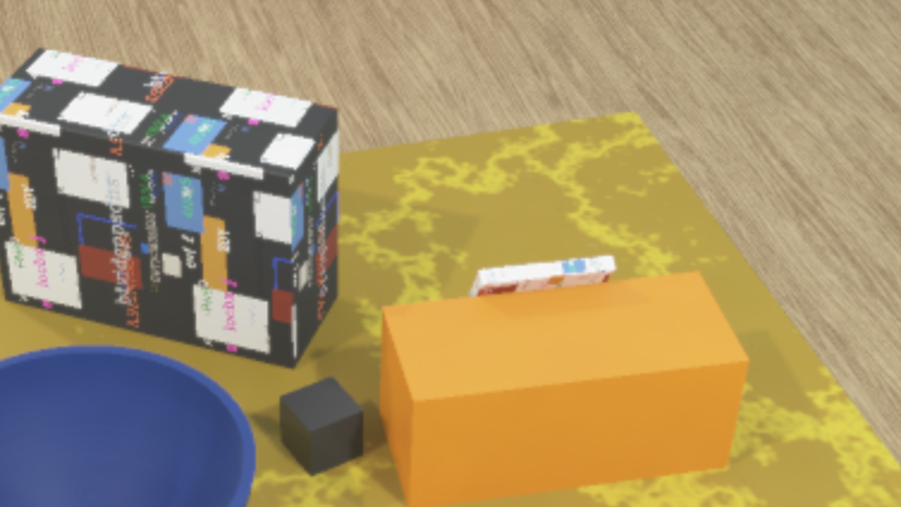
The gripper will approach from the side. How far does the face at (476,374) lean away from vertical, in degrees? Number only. 90
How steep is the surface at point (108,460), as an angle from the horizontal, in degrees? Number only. 52
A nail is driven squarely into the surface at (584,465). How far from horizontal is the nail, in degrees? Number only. 0
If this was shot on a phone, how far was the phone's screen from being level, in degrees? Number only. 54
